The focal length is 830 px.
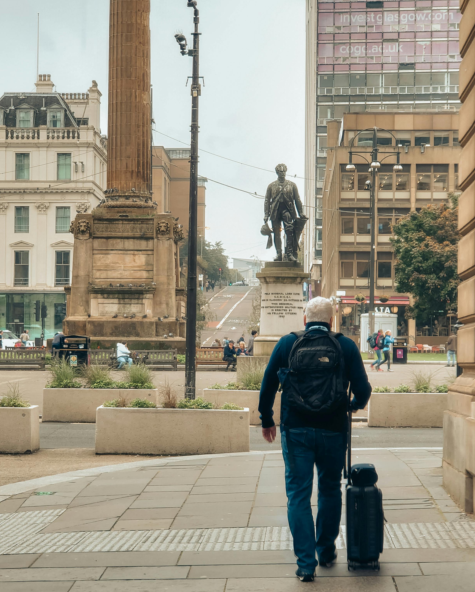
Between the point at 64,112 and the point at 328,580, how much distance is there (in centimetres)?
6873

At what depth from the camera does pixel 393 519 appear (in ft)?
22.4

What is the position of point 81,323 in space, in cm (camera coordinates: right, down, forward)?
(-615, 109, 3276)

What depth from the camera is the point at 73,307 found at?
1296 inches

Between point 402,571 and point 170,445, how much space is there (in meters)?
6.69

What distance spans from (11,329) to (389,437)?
5611 centimetres

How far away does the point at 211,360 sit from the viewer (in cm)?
3433

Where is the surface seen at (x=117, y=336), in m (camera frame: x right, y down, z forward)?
(-4.72, 1.60, 32.72)

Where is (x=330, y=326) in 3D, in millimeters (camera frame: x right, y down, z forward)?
(631, 206, 5687)

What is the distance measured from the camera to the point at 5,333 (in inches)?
1979

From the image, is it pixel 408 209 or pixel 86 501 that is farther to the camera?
pixel 408 209

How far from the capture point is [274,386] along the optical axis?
5.74m

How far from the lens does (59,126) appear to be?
2740 inches

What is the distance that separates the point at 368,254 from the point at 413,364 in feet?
118

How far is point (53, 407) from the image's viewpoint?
1574 cm

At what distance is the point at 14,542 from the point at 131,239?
26.8 meters

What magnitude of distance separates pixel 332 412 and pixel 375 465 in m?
4.13

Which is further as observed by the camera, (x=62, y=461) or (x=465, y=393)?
(x=62, y=461)

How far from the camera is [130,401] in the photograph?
14.0m

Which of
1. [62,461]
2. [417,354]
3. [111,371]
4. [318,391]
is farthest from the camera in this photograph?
[417,354]

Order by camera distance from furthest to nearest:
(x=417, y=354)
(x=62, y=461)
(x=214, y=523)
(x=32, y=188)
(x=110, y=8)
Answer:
1. (x=32, y=188)
2. (x=417, y=354)
3. (x=110, y=8)
4. (x=62, y=461)
5. (x=214, y=523)

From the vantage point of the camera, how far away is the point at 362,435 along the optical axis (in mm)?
14000

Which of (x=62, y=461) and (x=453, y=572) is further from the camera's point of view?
(x=62, y=461)
